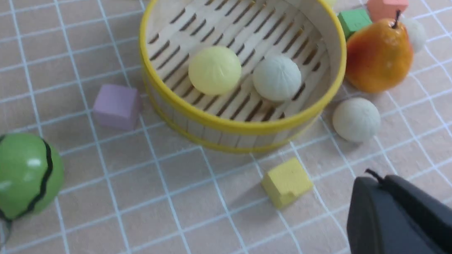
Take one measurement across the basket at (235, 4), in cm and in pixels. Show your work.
True size ≈ 21.2 cm
Edge pixels: (142, 62), (345, 51)
Size in pixels = √((345 - 142)² + (62 - 51)²) = 203 px
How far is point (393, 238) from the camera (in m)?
0.09
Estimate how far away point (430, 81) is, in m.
0.49
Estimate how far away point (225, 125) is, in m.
0.34
